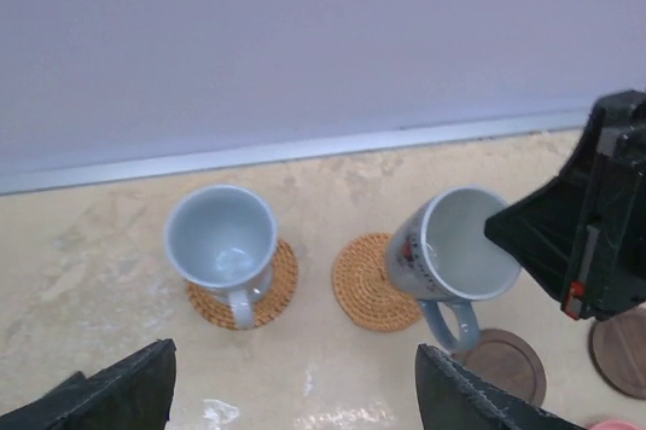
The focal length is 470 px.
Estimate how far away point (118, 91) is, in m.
0.428
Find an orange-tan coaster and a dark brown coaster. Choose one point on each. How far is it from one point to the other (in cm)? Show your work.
Orange-tan coaster: at (376, 306), depth ≈ 44.8 cm
Dark brown coaster: at (635, 350), depth ≈ 44.3 cm
Gap across the image ≈ 25.1 cm
Depth gap = 44.8 - 44.3 = 0.5 cm
Total distance = √(gap across the image² + depth gap²) = √(25.1² + 0.5²) = 25.1 cm
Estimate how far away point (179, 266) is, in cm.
35.1
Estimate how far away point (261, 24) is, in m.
0.386
